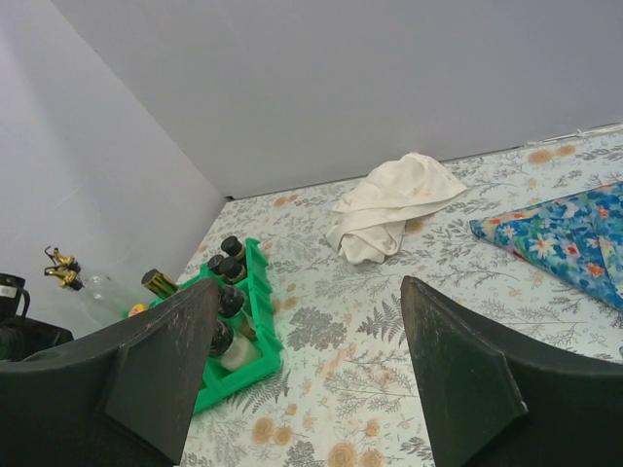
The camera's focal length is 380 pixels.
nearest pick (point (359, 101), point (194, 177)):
Point (359, 101).
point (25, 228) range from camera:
79 centimetres.
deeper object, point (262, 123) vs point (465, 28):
Point (262, 123).
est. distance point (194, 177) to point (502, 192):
85 centimetres.
